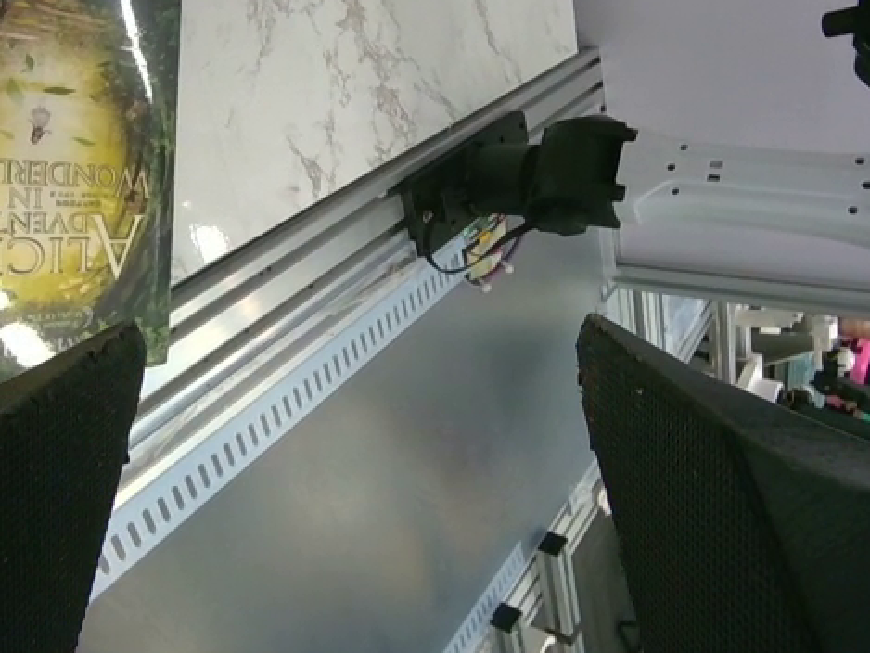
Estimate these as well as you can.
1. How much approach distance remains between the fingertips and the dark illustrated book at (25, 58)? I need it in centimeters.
20.0 cm from the fingertips.
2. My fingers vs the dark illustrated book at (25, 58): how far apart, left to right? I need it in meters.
Probably 0.156 m to the left.
